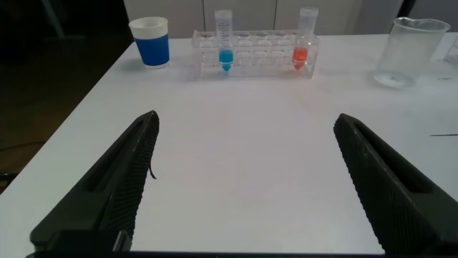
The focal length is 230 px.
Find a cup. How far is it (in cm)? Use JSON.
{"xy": [154, 49], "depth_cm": 47.7}
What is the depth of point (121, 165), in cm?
8.4
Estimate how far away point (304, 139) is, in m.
0.329
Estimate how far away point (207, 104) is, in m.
0.400
